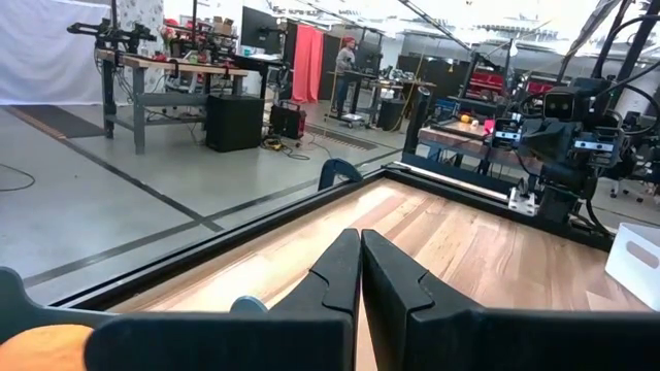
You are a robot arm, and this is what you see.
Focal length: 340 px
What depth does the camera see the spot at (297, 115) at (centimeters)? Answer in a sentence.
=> The distance from the camera to the spot at (297, 115) is 442.7 centimeters.
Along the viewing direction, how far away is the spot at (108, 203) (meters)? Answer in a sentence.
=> The distance between the lens and the spot at (108, 203) is 2.228 meters.
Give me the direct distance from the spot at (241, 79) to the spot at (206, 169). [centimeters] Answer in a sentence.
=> The distance separating the spot at (241, 79) and the spot at (206, 169) is roughly 133.8 centimeters.
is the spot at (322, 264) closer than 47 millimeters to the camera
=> Nope.
